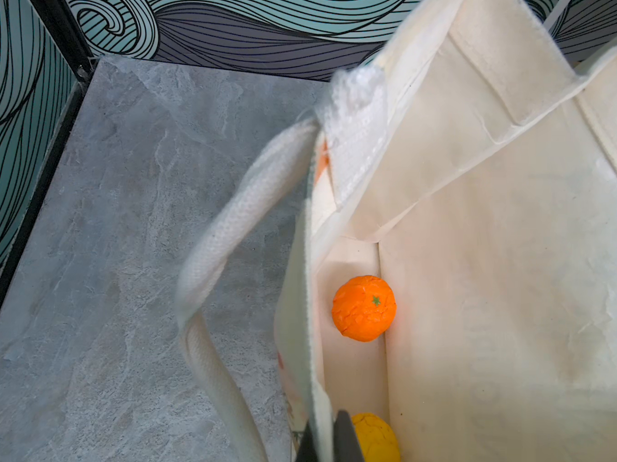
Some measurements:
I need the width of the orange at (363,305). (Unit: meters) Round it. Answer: 0.07 metres
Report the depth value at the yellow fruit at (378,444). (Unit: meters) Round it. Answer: 0.28 metres
